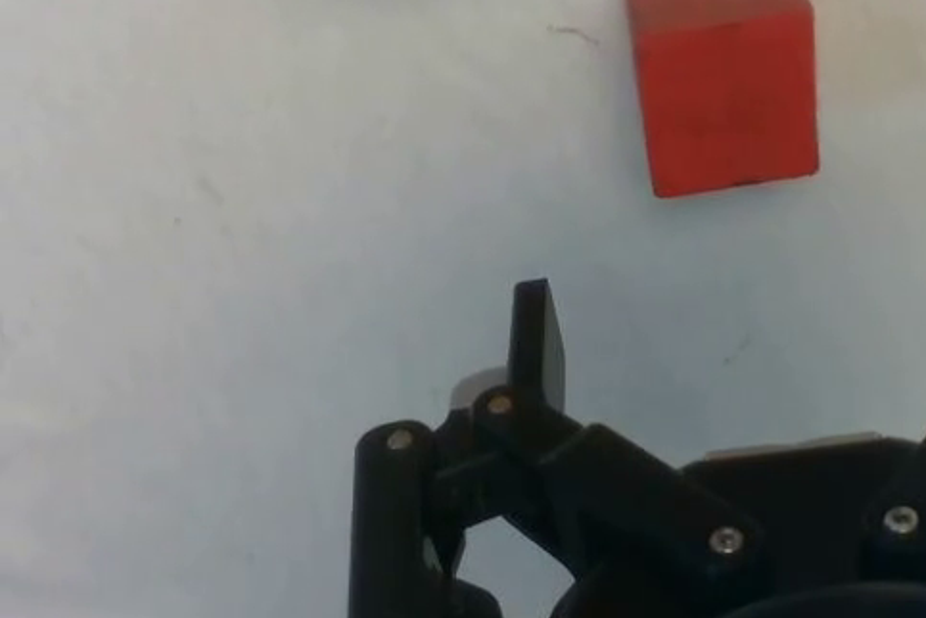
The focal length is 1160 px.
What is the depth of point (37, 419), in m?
0.442
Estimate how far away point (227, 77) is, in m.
0.365
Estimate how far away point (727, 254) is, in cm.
41.3
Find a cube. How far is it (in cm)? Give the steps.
Position in the image: (721, 71)
Opposite edges: (637, 87), (815, 61)
Apparent span = √((815 - 637)² + (87 - 61)²) = 180 px
Actual span ≈ 4.9 cm
Depth = focal length × actual span / apparent span = 1160 × 4.9 / 180 = 31.6 cm
